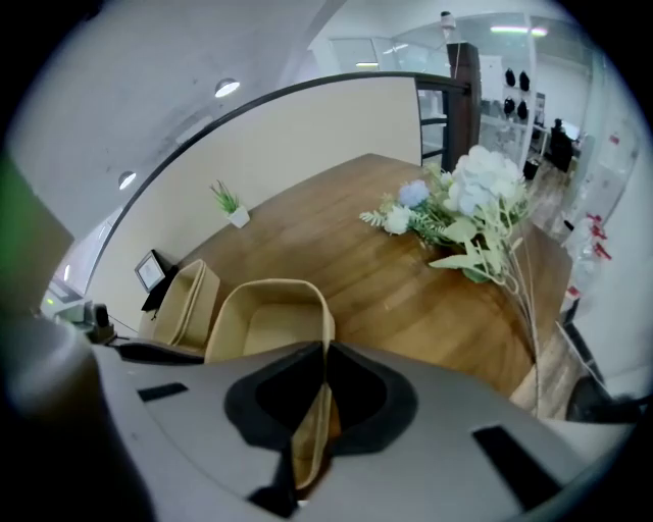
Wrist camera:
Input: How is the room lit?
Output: Brightly, with indoor lights
Input: How far does the spot at pixel column 236, row 272 lie from the point of view of this shot? In m, please. No need to be exact. Return JSON.
Output: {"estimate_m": 0.26}
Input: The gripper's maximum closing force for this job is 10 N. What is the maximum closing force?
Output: The maximum closing force is 10 N.
Input: is the small container at column 271, row 321 closer than 0.2 m to the camera
Return JSON.
Output: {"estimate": true}
Input: Please compare the spot at pixel column 362, row 248 and the spot at pixel column 315, row 324 and say which is nearer to the camera. Return JSON.
Output: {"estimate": "spot at pixel column 315, row 324"}
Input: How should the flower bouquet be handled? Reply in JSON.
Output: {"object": "flower bouquet", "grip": "gentle", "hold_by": "stems", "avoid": "crushing the petals"}
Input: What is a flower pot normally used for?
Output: Holding a plant
